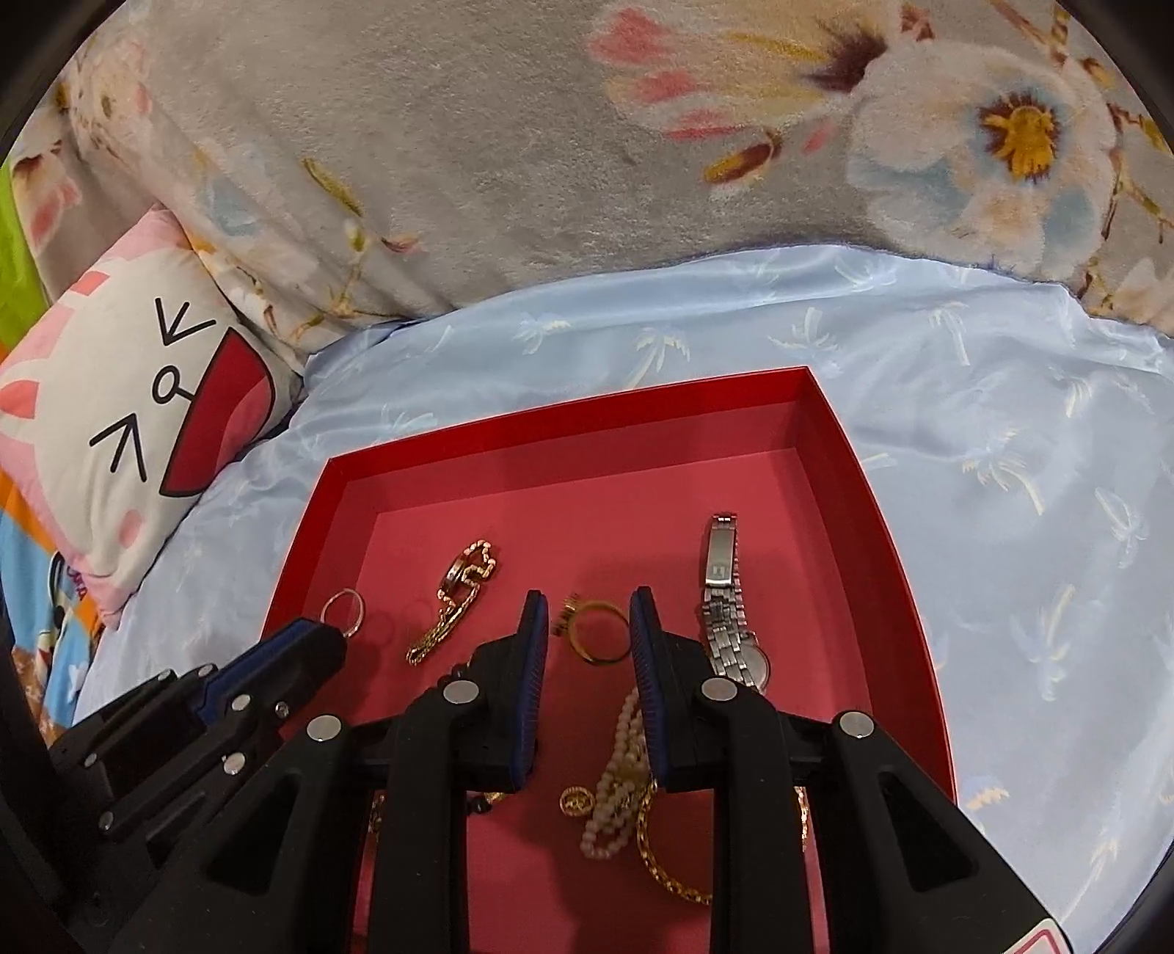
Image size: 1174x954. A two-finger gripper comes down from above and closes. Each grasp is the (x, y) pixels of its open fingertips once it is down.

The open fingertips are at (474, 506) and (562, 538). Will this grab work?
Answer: No

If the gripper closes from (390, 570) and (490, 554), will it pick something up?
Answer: No

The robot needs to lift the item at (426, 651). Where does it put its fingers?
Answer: [[439, 554], [522, 600]]

